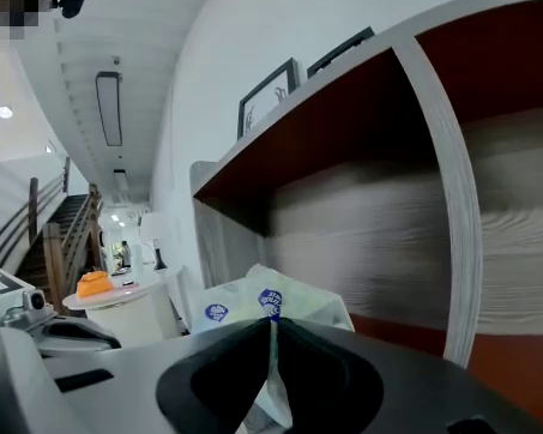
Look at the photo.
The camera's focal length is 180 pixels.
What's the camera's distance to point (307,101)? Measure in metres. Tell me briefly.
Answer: Measured from the camera, point (307,101) is 0.099m away.
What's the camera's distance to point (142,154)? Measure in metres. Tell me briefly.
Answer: Measured from the camera, point (142,154) is 2.691m away.
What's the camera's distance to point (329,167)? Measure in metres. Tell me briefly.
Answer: Measured from the camera, point (329,167) is 0.236m away.
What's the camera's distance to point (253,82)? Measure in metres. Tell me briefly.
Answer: Measured from the camera, point (253,82) is 0.361m away.
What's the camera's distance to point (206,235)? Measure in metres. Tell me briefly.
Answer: Measured from the camera, point (206,235) is 0.293m away.
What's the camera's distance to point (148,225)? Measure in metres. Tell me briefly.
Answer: Measured from the camera, point (148,225) is 1.028m away.
